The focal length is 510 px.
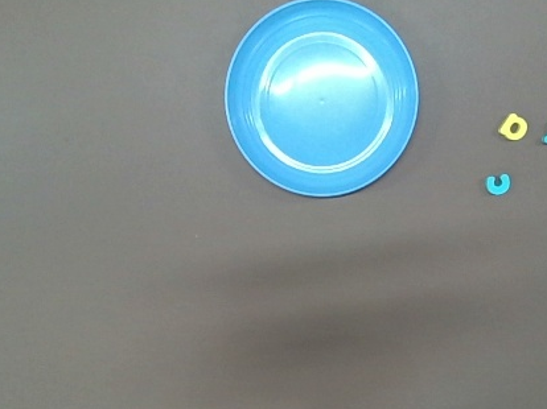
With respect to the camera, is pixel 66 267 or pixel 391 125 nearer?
pixel 391 125

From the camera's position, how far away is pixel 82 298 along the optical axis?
61.5 cm

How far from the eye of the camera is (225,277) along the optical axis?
59.0 centimetres

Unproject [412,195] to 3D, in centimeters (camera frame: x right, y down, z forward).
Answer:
(15.3, -0.9, 55.1)

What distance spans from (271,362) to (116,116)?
1.070ft

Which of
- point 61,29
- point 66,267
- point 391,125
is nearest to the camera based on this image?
point 391,125

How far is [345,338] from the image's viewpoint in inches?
22.93

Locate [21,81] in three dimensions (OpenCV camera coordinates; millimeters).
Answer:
(-268, -131, 588)

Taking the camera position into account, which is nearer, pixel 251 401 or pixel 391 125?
pixel 391 125

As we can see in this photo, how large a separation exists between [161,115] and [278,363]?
1.018 feet

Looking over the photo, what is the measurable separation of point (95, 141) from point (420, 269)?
0.39 metres

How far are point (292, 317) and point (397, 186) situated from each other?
191mm

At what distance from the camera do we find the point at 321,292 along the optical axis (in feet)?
1.90

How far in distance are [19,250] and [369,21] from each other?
464mm

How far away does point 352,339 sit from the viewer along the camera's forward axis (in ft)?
1.91

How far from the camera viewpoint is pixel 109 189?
0.59 m

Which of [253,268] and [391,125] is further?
[253,268]

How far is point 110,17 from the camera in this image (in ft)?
1.86

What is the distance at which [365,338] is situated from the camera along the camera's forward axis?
1.901 feet

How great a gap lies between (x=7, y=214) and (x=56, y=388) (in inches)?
8.56

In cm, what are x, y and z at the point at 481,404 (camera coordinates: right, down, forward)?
(24.8, 23.9, 57.3)

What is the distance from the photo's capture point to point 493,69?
52.4 centimetres

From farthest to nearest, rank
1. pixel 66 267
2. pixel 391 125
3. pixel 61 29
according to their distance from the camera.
pixel 66 267, pixel 61 29, pixel 391 125
